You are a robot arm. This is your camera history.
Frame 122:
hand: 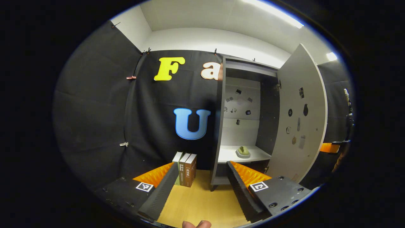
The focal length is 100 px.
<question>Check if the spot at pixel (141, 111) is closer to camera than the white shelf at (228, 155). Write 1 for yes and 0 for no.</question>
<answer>0</answer>
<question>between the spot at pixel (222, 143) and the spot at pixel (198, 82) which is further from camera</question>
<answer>spot at pixel (198, 82)</answer>
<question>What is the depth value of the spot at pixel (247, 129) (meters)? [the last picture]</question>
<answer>0.77</answer>
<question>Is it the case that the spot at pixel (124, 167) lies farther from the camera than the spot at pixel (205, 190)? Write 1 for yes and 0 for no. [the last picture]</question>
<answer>1</answer>
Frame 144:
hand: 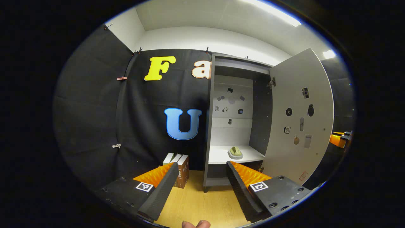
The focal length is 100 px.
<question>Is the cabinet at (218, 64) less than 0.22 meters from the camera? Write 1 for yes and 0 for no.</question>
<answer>0</answer>
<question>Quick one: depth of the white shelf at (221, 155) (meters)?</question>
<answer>0.57</answer>
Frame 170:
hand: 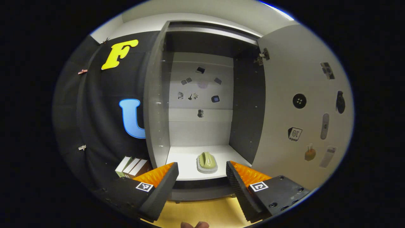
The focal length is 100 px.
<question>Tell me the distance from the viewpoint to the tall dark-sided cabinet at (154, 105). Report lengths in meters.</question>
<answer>0.27</answer>
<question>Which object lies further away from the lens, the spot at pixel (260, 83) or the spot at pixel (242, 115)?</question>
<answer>spot at pixel (242, 115)</answer>
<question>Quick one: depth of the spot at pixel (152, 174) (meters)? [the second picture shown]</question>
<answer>0.09</answer>
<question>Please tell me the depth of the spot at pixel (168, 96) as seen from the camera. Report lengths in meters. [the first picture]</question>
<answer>0.88</answer>
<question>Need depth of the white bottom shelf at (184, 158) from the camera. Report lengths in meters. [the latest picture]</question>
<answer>0.43</answer>
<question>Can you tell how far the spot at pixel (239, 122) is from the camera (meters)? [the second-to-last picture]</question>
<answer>0.77</answer>
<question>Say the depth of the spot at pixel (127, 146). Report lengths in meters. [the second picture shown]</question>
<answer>0.74</answer>
